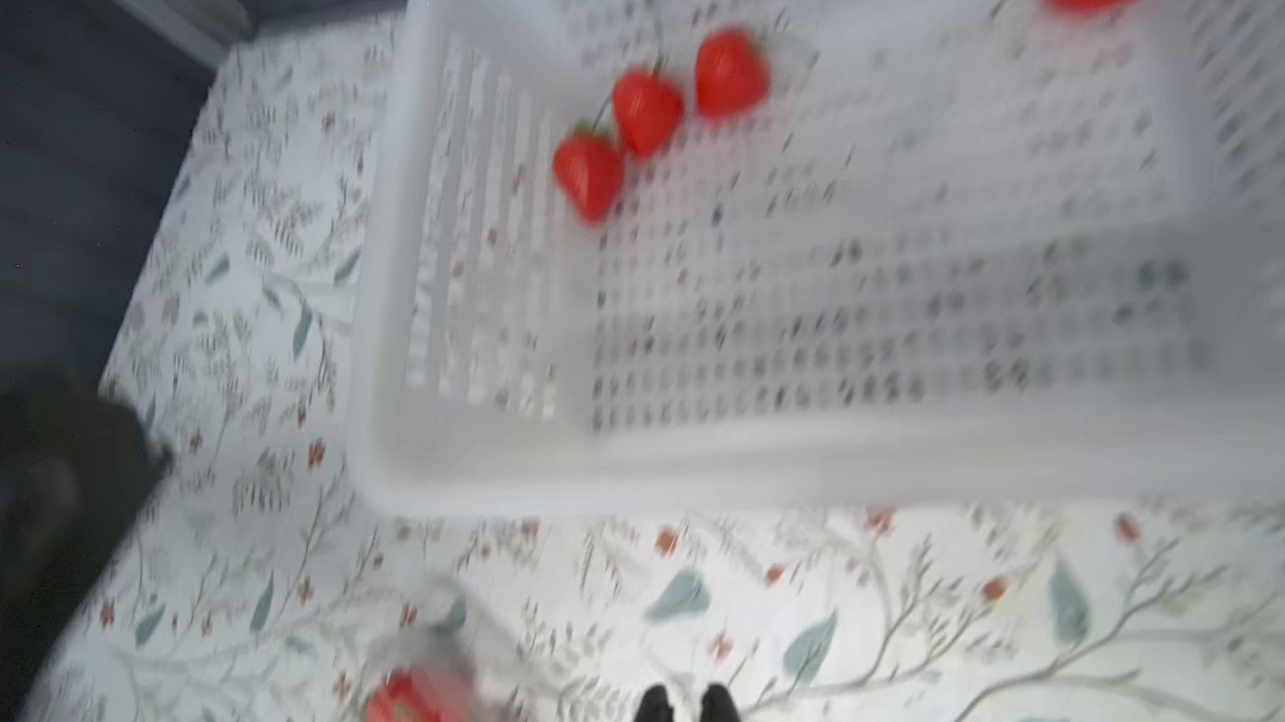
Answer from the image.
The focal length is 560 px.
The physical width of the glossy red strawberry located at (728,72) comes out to 4 cm.
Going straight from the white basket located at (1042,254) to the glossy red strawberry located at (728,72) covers 16 cm.
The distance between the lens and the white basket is 23 cm.
